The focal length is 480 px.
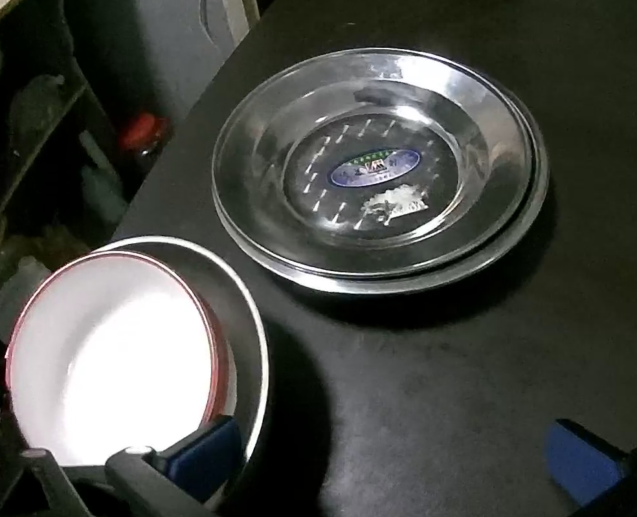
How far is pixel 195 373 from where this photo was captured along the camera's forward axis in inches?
6.19

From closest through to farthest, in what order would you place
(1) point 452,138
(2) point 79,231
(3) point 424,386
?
(3) point 424,386
(1) point 452,138
(2) point 79,231

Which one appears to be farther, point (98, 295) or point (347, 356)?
point (347, 356)

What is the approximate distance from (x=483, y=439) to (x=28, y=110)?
123.3 centimetres

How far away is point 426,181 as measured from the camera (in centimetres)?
24.1

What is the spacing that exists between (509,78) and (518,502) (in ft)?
0.866

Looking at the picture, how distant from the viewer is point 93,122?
120.4 centimetres

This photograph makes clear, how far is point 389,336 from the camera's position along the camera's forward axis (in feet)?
0.685

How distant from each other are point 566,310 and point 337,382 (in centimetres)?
11.1

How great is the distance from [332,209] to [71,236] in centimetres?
109.4

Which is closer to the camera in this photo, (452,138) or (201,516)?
(201,516)

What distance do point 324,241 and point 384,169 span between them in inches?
2.33

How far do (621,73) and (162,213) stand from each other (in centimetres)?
33.3

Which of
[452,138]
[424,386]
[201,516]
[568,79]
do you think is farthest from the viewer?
[568,79]

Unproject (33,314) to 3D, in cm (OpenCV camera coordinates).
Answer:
(-11.3, 1.9, 16.4)

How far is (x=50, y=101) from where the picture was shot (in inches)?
40.39

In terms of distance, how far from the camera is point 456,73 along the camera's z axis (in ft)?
0.823

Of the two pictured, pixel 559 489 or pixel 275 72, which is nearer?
pixel 559 489

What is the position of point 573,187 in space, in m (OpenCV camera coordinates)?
(0.139, -0.042, 0.238)

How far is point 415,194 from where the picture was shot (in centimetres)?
23.8

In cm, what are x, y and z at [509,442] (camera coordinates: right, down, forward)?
(7.6, 7.5, 17.5)

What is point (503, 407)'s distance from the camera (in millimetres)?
183

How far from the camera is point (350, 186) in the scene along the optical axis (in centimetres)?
24.8
